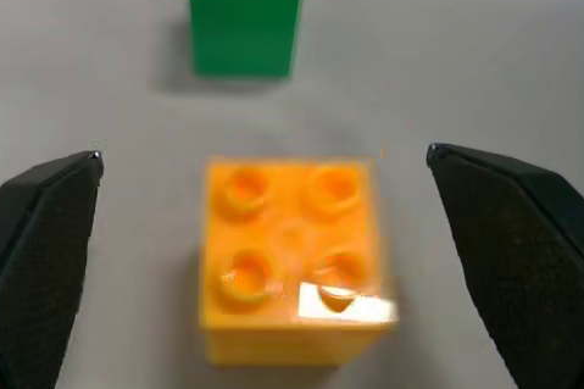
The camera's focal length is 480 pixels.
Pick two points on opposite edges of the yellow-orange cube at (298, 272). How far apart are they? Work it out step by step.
True size ~ 4.1 cm
Edges: (298, 160), (298, 365)
Size in pixels = 365 - 160 = 205 px
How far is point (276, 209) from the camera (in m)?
0.091
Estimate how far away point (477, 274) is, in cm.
8.3
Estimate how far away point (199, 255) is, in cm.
11.0
